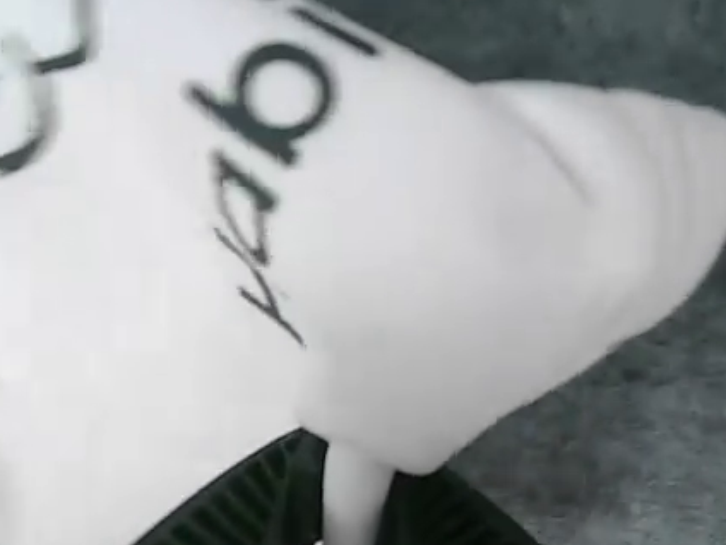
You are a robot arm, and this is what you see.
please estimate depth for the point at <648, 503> approximately 17.7 centimetres
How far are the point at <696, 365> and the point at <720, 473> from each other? approximately 3.0 centimetres
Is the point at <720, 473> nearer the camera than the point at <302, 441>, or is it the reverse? the point at <302, 441>
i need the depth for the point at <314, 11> approximately 13.8 centimetres
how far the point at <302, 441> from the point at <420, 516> approximately 2.5 centimetres
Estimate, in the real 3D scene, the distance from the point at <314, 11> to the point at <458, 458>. approximately 10.1 centimetres
